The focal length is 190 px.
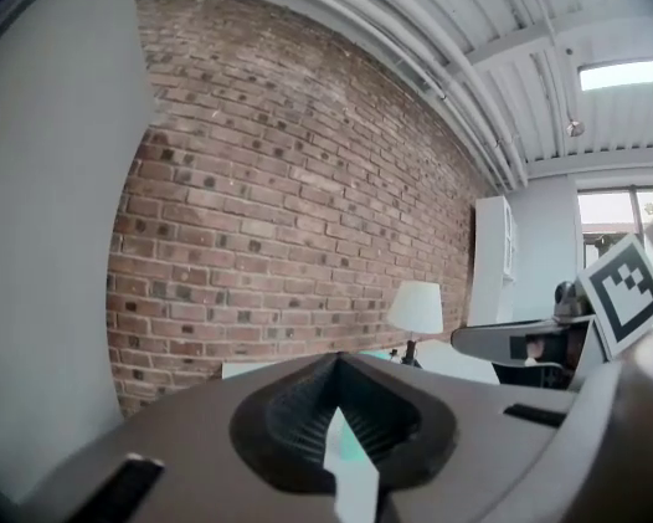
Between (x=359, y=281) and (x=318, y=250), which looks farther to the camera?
(x=359, y=281)

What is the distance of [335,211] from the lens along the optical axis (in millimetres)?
747

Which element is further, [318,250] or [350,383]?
[318,250]

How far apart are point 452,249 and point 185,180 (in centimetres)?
159.5

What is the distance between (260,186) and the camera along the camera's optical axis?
60.0 cm

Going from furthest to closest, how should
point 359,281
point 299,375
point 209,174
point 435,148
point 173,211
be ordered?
1. point 435,148
2. point 359,281
3. point 209,174
4. point 173,211
5. point 299,375

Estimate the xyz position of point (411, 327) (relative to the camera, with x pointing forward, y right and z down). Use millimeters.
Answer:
(561, 278, 217)

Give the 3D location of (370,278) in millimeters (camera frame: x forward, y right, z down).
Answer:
(845, 203, 80)

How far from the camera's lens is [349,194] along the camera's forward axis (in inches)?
30.58

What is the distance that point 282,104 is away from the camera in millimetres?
614

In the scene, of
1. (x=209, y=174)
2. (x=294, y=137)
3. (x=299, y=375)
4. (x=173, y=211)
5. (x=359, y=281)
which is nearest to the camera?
(x=299, y=375)

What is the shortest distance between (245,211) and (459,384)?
65.0 centimetres

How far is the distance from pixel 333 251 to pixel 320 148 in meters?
0.430

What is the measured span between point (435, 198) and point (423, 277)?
0.553 metres

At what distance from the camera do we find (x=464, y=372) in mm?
621

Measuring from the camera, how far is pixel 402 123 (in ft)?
3.162

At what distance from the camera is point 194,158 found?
49.0 cm

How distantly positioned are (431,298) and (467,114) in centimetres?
178.2

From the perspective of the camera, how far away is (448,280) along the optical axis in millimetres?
1229

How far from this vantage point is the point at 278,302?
642 millimetres

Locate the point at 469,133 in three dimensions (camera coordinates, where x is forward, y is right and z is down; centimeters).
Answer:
(128.1, 132.3, -121.3)

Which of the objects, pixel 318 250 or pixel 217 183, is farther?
pixel 318 250

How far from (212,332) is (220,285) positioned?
0.156 meters
